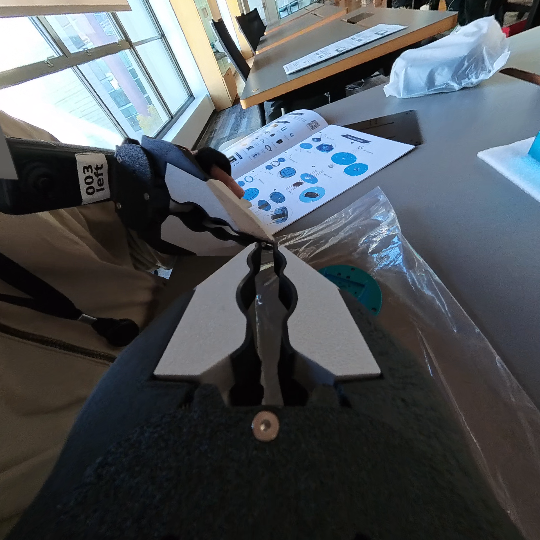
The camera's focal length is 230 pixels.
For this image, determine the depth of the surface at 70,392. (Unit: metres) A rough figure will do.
0.2 m
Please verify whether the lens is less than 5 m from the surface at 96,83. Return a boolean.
True
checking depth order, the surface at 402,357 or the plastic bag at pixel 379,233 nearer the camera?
The surface at 402,357
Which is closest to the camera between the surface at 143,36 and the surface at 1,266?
The surface at 1,266
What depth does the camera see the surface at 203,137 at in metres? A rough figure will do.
3.6 m
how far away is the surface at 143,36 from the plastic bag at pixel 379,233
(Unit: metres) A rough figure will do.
4.5 m
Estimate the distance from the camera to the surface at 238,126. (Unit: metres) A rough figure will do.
3.3 m
